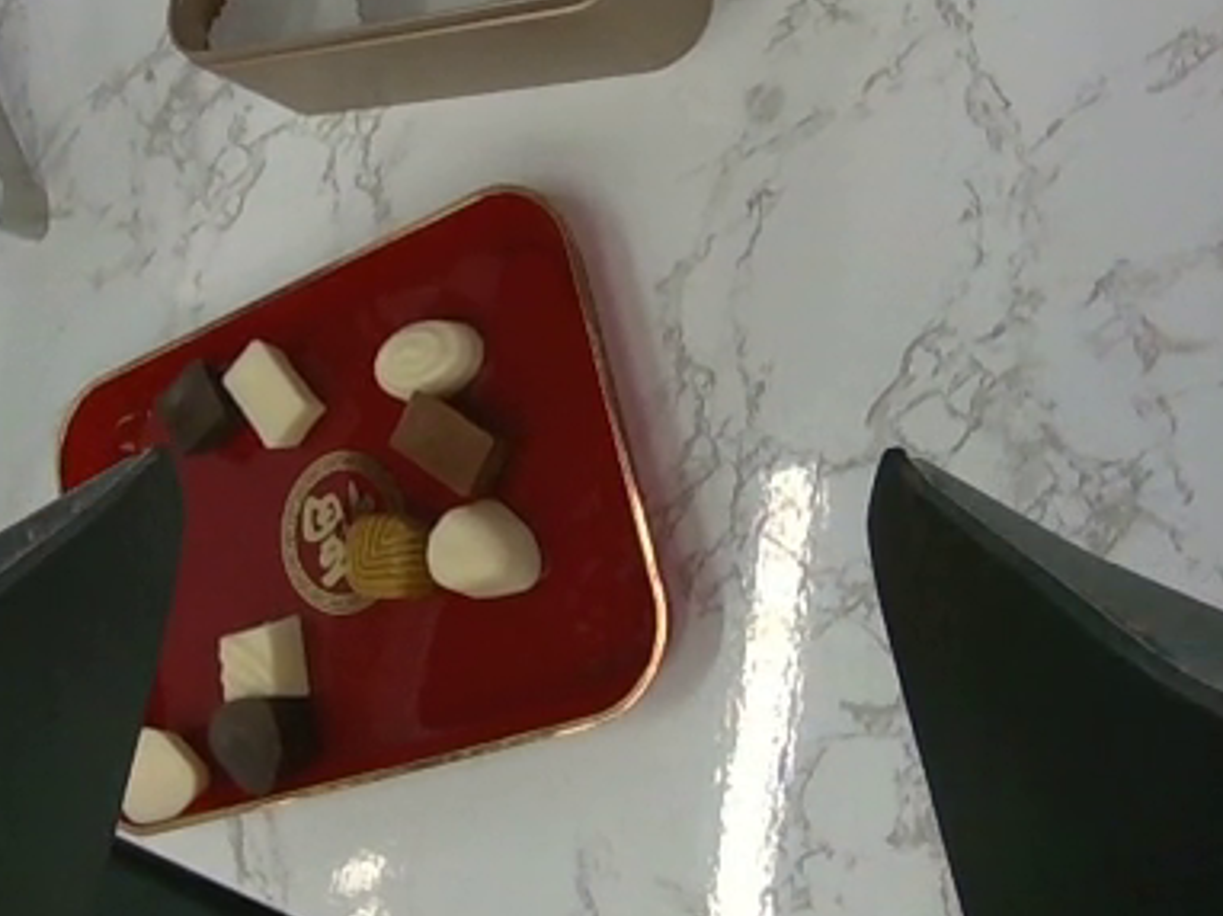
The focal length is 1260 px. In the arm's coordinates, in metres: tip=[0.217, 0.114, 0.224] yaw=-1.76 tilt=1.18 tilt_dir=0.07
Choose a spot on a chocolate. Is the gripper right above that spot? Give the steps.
Chocolate: at (437, 437)
Spot straight below the gripper: (958, 554)
Offset right in the picture: about -0.153 m
Offset up in the picture: about 0.041 m
Picture right, in the arm's axes = (cos(yaw), sin(yaw)) = (cos(-1.76), sin(-1.76)) = (-0.188, -0.982)
Picture up, in the arm's axes = (-sin(yaw), cos(yaw)) = (0.982, -0.188)
Move = offset right * picture right + offset up * picture up = -0.153 * (-0.188, -0.982) + 0.041 * (0.982, -0.188) = (0.069, 0.143) m
Goal = tip + move = (0.217, 0.114) + (0.069, 0.143) = (0.286, 0.257) m
Length of the move = sqrt(0.069^2 + 0.143^2) = 0.159 m
Lined up (within 0.02 m)? 0.159 >= 0.02, so no
